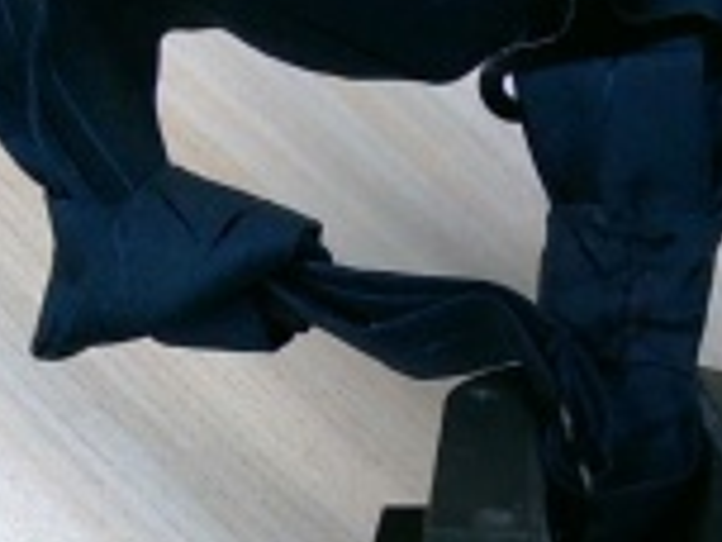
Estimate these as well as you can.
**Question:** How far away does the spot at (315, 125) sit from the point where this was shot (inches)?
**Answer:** It's roughly 7.3 inches from the lens.

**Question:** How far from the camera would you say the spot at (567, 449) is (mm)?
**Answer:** Estimated at 88 millimetres.

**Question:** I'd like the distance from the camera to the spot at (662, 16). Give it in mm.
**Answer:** It's 87 millimetres away.

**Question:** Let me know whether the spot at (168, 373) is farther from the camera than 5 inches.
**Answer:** Yes

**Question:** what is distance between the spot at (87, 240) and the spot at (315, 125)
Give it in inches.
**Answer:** Roughly 3.4 inches.

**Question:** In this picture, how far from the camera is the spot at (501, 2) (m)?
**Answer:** Estimated at 0.093 metres.

